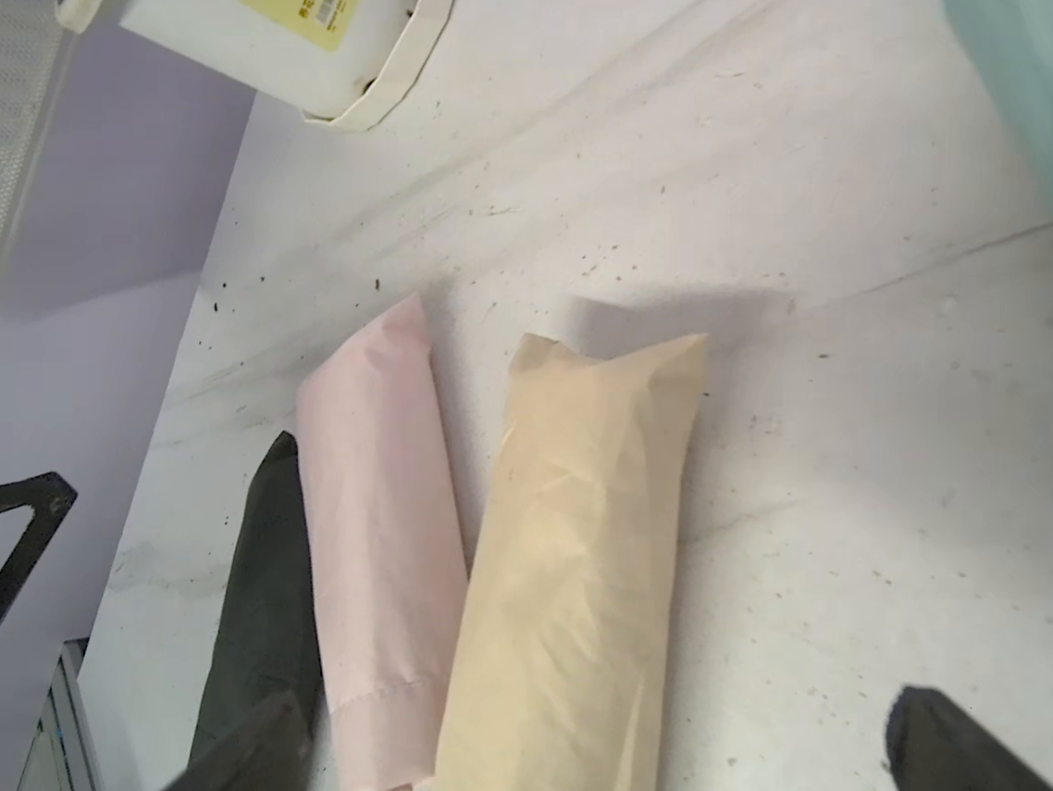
breadth of the plain pink sleeve: 6.1 cm
